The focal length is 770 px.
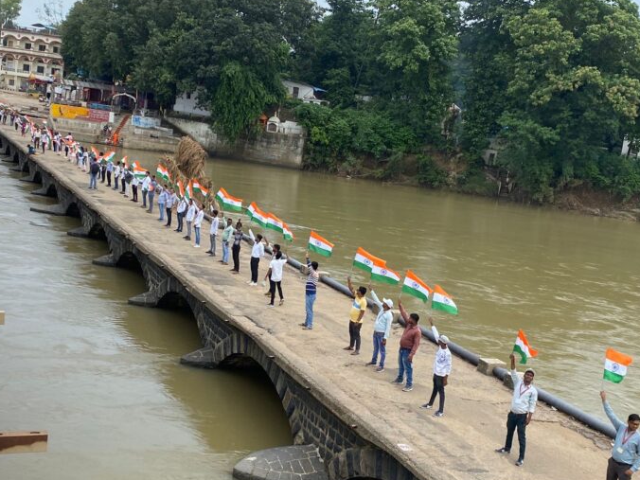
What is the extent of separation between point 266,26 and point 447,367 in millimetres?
51561

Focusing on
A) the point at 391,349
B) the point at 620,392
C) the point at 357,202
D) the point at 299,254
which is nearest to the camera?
the point at 391,349

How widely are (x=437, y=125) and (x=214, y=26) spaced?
19.2 metres

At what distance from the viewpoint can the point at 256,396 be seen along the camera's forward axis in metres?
15.6

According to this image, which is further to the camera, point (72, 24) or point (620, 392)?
point (72, 24)

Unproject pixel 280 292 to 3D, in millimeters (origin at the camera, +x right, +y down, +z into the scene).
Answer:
(-885, 1173, 17387)

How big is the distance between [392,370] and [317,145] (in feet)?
168

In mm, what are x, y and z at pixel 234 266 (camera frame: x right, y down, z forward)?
(-2312, 716, 20827)

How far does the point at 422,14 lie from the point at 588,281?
32565 mm

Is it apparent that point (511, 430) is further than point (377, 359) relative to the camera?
No

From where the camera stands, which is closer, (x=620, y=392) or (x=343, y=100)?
(x=620, y=392)

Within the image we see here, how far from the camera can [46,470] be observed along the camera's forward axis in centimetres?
1161

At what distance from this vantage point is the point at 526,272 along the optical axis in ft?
106

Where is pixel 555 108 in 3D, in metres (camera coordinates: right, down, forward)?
(16.25, -9.09, 53.70)

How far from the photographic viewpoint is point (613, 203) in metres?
57.5

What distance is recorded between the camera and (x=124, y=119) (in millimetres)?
65898

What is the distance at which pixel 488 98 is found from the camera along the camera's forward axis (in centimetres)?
5917

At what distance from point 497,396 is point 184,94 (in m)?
58.7

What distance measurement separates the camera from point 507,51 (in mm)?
58247

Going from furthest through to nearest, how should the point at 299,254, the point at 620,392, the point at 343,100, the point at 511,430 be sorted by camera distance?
1. the point at 343,100
2. the point at 299,254
3. the point at 620,392
4. the point at 511,430

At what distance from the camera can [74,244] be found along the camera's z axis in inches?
1073

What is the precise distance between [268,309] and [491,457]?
748cm

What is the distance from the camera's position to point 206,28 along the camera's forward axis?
59.5 meters
